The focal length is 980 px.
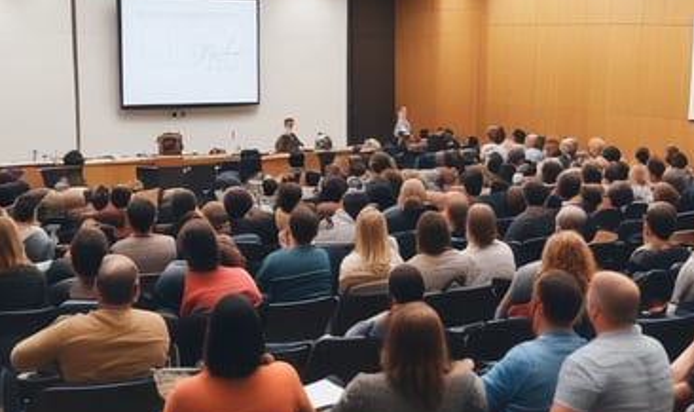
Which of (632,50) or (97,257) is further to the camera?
(632,50)

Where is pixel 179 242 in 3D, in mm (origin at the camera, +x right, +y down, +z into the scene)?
(-941, 202, 5565)

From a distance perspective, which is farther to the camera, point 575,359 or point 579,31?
point 579,31

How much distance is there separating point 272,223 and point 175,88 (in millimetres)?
9102

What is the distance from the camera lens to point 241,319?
3.20 m

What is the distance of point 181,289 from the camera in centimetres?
548

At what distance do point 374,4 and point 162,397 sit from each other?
53.1 ft

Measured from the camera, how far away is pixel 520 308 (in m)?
5.31

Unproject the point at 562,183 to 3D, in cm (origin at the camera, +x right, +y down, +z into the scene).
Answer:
(187, -20, 846)

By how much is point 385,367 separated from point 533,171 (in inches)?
318

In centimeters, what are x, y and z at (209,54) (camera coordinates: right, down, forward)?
(-238, -263, 1714)

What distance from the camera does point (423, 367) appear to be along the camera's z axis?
10.9 ft

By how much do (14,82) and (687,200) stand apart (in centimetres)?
1034

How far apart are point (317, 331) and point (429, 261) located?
78 cm

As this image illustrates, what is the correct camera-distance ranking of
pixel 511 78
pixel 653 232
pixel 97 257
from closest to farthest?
pixel 97 257, pixel 653 232, pixel 511 78

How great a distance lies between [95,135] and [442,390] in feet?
44.7

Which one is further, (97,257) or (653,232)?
(653,232)

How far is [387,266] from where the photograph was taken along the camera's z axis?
592 cm

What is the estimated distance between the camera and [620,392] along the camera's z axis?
329 cm

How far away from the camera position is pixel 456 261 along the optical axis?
5904mm

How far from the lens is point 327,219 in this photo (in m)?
7.98

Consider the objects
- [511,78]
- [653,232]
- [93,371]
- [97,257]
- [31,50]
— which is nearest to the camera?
[93,371]

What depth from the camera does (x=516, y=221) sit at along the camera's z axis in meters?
7.70
